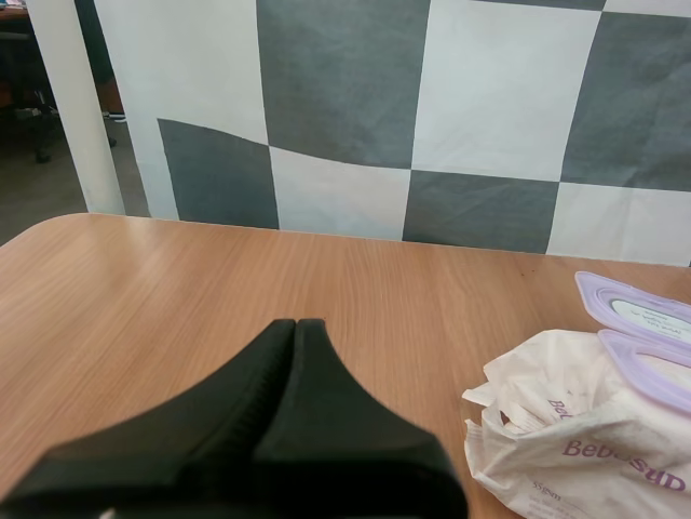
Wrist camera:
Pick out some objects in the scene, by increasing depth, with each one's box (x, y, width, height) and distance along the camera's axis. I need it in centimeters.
- white metal pole: [27, 0, 97, 214]; 37.3 cm
- checkered cloth: [97, 0, 594, 266]; 41.5 cm

